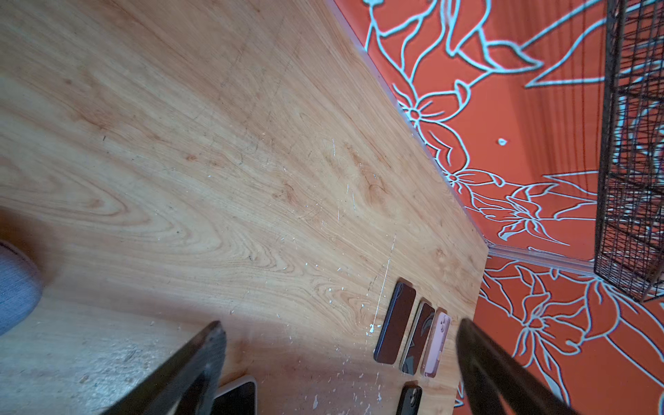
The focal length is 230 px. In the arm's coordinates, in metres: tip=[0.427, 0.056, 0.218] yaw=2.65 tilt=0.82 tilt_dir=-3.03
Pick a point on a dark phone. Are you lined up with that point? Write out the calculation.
Dark phone: at (395, 323)
Going straight down, the gripper lands at: (208, 245)
Error right in the picture ≈ 0.334 m
Error up in the picture ≈ -0.198 m
Picture right, in the arm's axes = (cos(yaw), sin(yaw)) = (cos(2.65), sin(2.65)) = (-0.882, 0.472)
Picture up, in the arm's axes = (-sin(yaw), cos(yaw)) = (-0.472, -0.882)
Move = error right * picture right + error up * picture up = 0.334 * (-0.882, 0.472) + (-0.198) * (-0.472, -0.882) = (-0.201, 0.332) m
Goal = tip + move = (0.427, 0.056) + (-0.201, 0.332) = (0.226, 0.388) m
Length of the move = sqrt((-0.201)^2 + 0.332^2) = 0.388 m
Lined up (within 0.02 m)? 0.388 >= 0.02, so no
